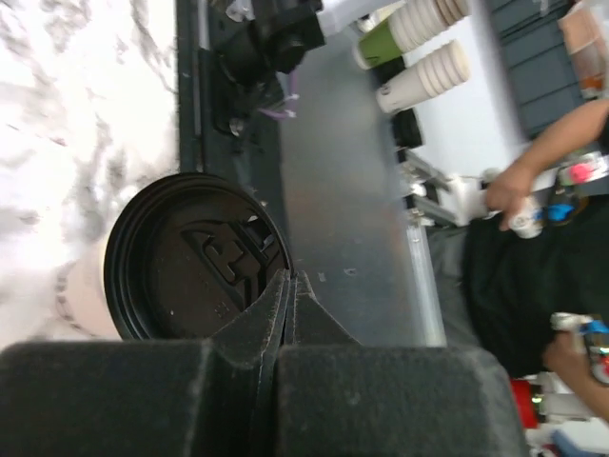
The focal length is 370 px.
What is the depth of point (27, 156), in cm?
28.3
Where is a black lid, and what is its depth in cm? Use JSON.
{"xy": [195, 249], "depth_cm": 17.6}
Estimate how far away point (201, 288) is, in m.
0.18
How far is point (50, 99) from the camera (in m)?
0.31
